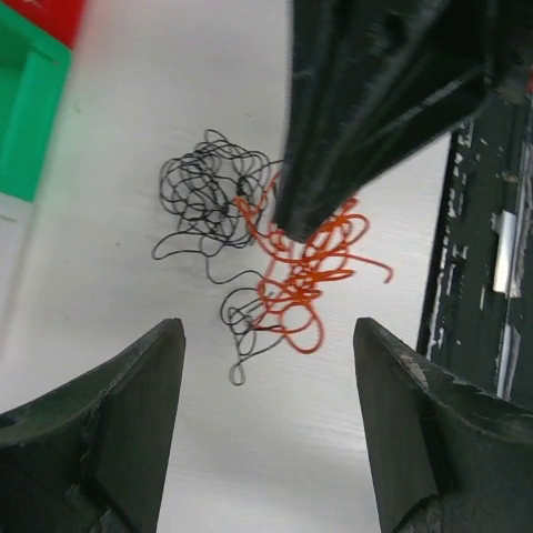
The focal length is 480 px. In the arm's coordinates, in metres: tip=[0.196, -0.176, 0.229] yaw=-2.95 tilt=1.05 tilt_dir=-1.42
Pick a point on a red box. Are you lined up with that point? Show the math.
Red box: pixel (61, 28)
Spot straight below the gripper: (252, 339)
Gap right in the image ≈ -0.142 m
Gap up in the image ≈ 0.226 m
Image right, in the arm's axes = (cos(yaw), sin(yaw)) = (cos(-2.95), sin(-2.95)) = (-0.982, -0.190)
Image up, in the arm's axes = (-sin(yaw), cos(yaw)) = (0.190, -0.982)
Move = gap right × image right + gap up × image up = -0.142 × (-0.982, -0.190) + 0.226 × (0.190, -0.982) = (0.182, -0.195) m
New position = tip + move = (0.196, -0.176) + (0.182, -0.195) = (0.378, -0.371) m
Distance to move = √(0.182² + (-0.195)²) = 0.267 m
Lined up (within 0.02 m)? 0.267 ≥ 0.02, so no
